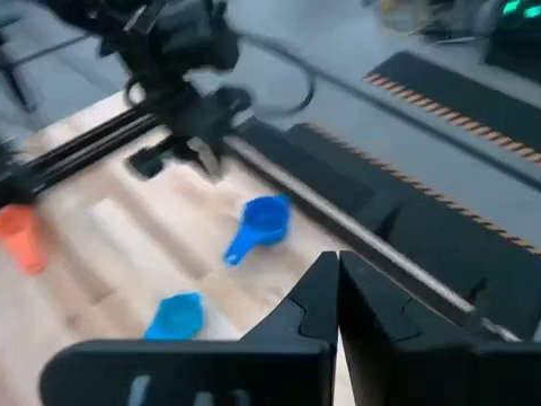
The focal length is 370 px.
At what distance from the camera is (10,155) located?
73.8 centimetres

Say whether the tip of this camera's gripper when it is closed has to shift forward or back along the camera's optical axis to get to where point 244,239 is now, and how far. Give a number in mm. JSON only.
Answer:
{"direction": "forward", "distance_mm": 493}

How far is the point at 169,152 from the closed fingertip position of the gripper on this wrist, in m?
0.42

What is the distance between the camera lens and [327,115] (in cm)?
219.3

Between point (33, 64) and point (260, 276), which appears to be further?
point (33, 64)

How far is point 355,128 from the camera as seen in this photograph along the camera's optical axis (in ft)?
6.89

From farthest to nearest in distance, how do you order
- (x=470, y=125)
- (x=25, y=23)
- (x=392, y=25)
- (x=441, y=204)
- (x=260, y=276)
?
1. (x=25, y=23)
2. (x=392, y=25)
3. (x=470, y=125)
4. (x=441, y=204)
5. (x=260, y=276)

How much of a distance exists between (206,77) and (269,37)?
65.1 cm

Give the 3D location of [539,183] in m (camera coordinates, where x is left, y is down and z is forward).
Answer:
(-1.371, -0.101, 1.729)

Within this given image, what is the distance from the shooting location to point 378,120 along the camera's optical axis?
212.9 centimetres

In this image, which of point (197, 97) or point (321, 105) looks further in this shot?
point (321, 105)

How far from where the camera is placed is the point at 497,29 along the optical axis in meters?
2.26

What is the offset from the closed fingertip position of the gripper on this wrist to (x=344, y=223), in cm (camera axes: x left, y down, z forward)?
(-11.1, 1.8, 53.4)

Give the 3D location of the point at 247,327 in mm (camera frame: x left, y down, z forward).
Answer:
(34, 188, 556)

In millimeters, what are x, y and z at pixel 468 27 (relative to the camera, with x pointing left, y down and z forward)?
(-1538, -1365, 2692)

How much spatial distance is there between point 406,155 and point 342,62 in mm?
974

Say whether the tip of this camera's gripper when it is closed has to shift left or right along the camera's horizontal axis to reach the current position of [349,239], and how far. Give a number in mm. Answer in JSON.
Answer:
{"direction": "right", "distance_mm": 118}

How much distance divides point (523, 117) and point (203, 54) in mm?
2306

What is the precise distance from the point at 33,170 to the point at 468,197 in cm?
173.4

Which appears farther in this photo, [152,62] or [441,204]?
[441,204]

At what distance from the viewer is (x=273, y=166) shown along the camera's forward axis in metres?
0.74

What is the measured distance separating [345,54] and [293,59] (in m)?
0.38

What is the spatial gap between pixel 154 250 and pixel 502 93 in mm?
2413

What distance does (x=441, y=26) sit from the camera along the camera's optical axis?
2.73m

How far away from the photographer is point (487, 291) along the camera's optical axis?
514mm

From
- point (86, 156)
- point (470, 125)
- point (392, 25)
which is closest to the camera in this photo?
point (86, 156)

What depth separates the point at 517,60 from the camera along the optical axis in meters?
2.25
